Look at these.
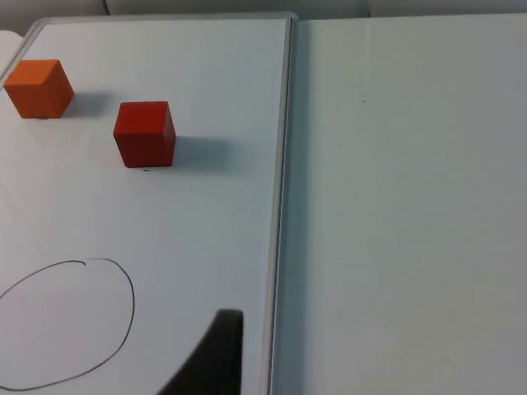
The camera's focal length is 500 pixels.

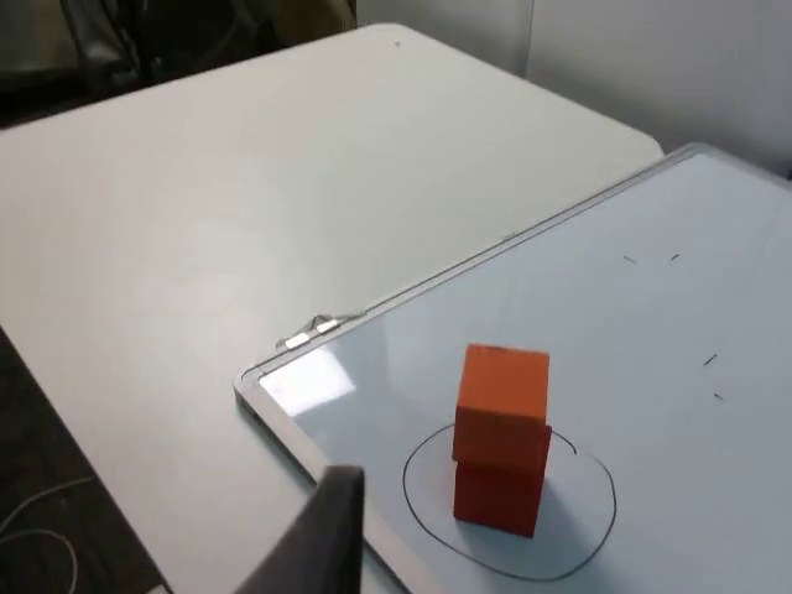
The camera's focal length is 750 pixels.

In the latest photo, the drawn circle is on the right.
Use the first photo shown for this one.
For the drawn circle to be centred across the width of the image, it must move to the right.
